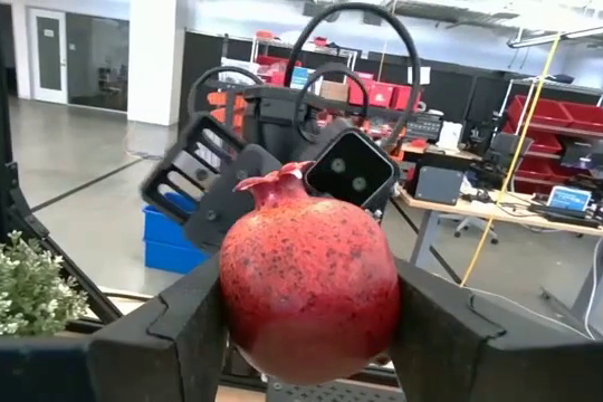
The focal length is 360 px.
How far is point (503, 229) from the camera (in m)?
4.088
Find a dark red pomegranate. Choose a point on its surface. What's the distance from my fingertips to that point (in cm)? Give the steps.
Where the fingertips would meet: at (298, 263), depth ≈ 10.9 cm
Dark red pomegranate: at (308, 269), depth ≈ 7.8 cm
Forward = object depth - fingertip depth = 7.8 - 10.9 = -3.1 cm
Right of the fingertips ≈ -0.1 cm
Down from the fingertips ≈ -0.4 cm
Straight-line distance = sqrt(forward^2 + right^2 + down^2) = sqrt((-3.1)^2 + (-0.1)^2 + (-0.4)^2) = 3.1 cm
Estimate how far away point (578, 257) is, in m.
3.563
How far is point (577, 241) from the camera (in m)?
4.022
